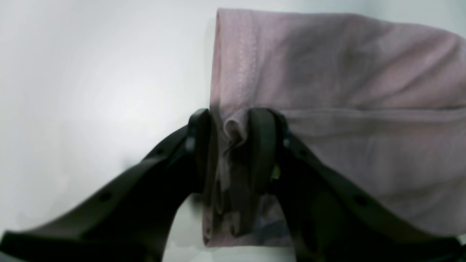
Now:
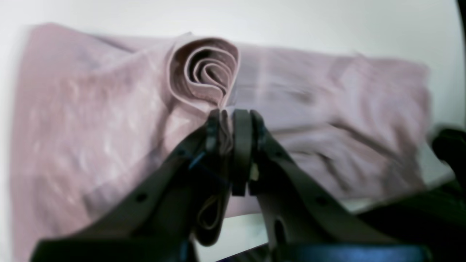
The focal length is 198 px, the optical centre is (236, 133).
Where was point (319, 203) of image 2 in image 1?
on the gripper
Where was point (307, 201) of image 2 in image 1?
on the gripper
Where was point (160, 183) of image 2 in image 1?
on the gripper
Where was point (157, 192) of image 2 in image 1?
on the gripper
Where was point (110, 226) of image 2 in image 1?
on the gripper
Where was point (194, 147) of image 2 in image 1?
on the gripper
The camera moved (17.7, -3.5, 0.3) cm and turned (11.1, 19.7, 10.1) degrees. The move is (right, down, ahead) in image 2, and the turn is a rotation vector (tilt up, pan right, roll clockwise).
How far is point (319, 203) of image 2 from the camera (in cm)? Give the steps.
In image 1: it moves with the camera, so can't triangulate
Depth by eye ≈ 6.1 cm
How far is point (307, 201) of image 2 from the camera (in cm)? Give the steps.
In image 1: it moves with the camera, so can't triangulate
Depth by eye ≈ 6.1 cm
